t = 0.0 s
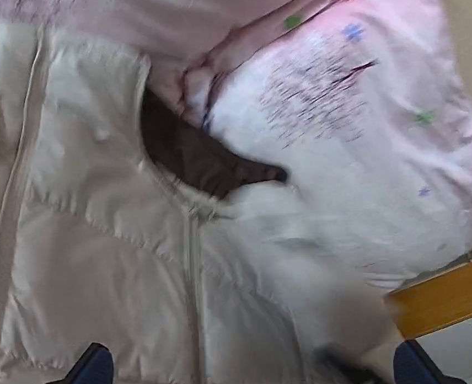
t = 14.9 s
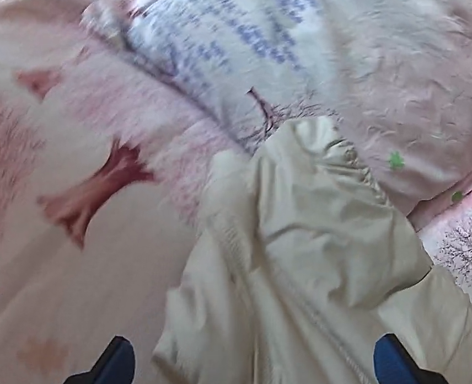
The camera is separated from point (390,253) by 193 mm.
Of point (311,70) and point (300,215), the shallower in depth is point (300,215).
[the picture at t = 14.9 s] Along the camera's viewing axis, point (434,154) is 363 mm out.
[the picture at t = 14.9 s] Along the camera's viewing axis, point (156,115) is 291 mm out.
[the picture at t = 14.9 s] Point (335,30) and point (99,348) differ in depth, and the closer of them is point (99,348).
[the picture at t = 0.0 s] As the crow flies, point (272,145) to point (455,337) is 1833 mm.
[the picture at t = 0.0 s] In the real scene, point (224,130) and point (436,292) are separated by 1768 mm, point to point.
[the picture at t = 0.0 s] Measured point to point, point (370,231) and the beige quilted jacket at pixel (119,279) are 345 mm apart.
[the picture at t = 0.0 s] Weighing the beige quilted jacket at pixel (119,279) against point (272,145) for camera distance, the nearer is the beige quilted jacket at pixel (119,279).
